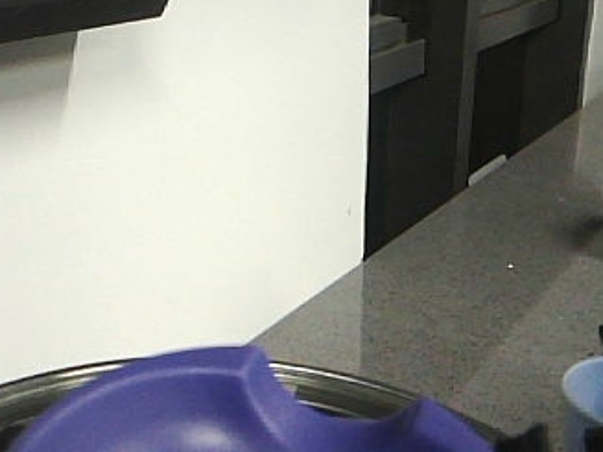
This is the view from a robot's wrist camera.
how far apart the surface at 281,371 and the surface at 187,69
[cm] roughly 38.1 cm
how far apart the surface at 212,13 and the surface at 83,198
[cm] roughly 16.9 cm
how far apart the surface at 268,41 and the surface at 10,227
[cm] roughly 27.7 cm
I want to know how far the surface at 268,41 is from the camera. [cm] roughly 71.4 cm
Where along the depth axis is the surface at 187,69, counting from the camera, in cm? roughly 63.5 cm
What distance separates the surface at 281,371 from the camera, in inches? roughly 11.7 in
